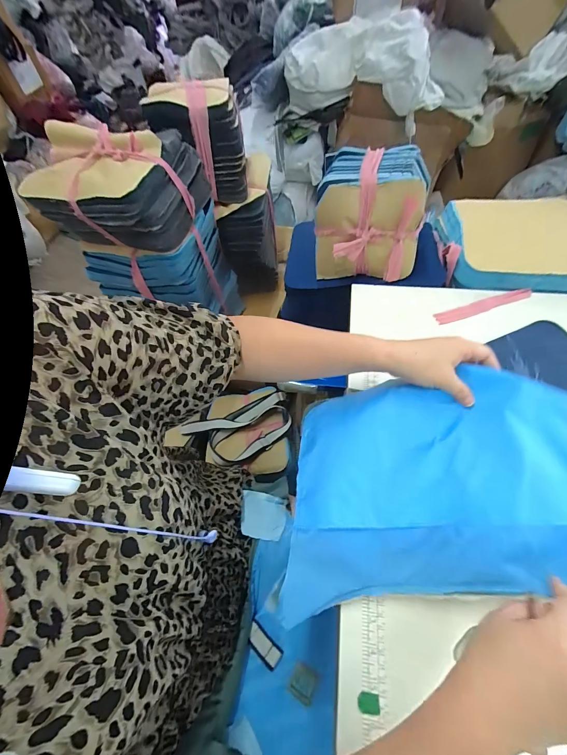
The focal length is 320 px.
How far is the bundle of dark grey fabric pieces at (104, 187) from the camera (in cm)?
60.0
